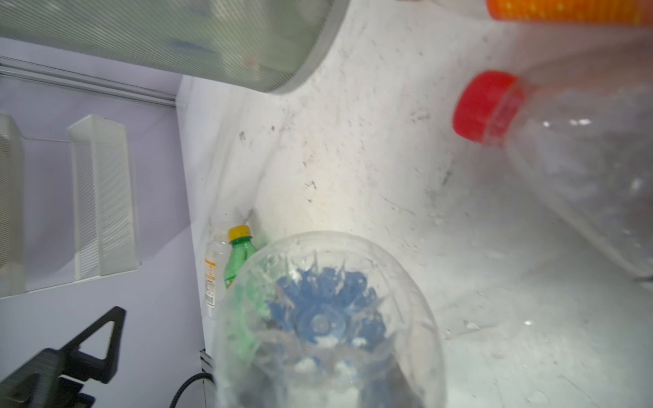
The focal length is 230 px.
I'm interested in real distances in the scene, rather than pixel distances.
1. Judging from the image, how far is the point at (x=105, y=114) from the point at (x=463, y=68)? Answer in a sentence.
That's roughly 85 cm.
2. How much is the distance from the point at (x=197, y=43) to the point at (x=455, y=272)? Answer in a sentence.
That's roughly 25 cm.
3. What's the z-distance of the point at (x=105, y=114) from the camera? Answer in a sentence.
It's 63 cm away.
4. Say how far the point at (x=265, y=151) is from the point at (x=307, y=375). Tell me briefly.
Somewhere around 30 cm.
5. camera to the point at (x=455, y=272) distance pls
Tell me briefly.
15 cm.
